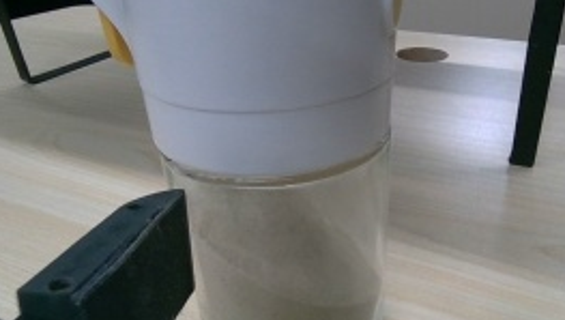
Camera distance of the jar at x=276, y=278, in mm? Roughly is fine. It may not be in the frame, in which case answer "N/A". about 112 millimetres
